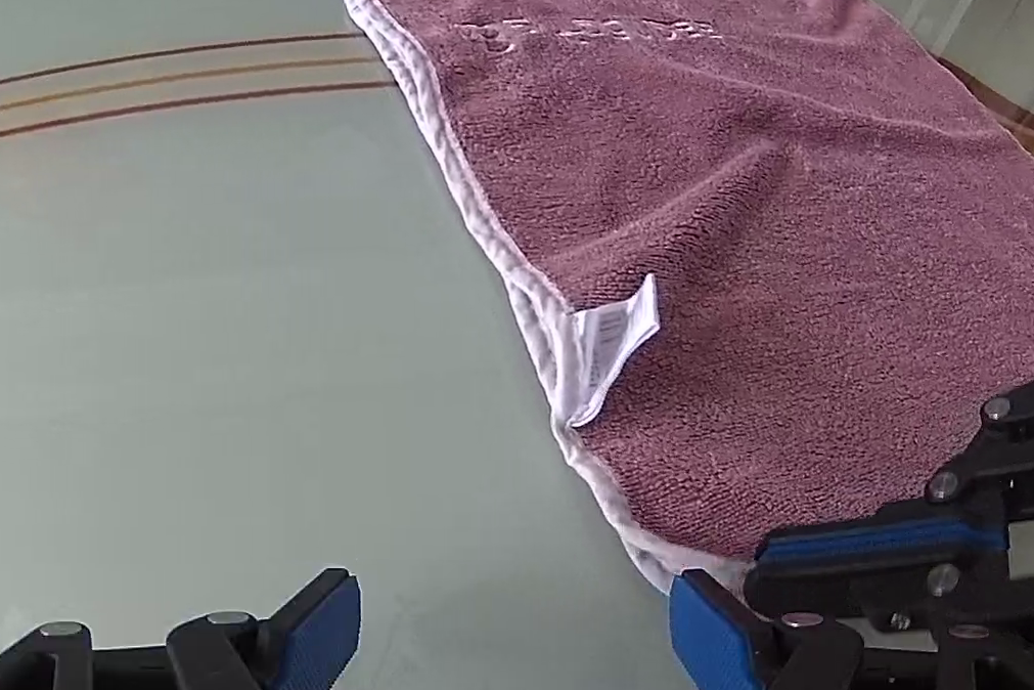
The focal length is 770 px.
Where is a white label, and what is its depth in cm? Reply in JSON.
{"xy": [613, 331], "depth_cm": 20.6}
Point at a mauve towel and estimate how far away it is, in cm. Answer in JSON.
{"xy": [863, 261], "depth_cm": 29.2}
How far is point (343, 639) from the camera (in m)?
0.128
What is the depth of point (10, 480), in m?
0.179
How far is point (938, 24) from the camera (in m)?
0.498
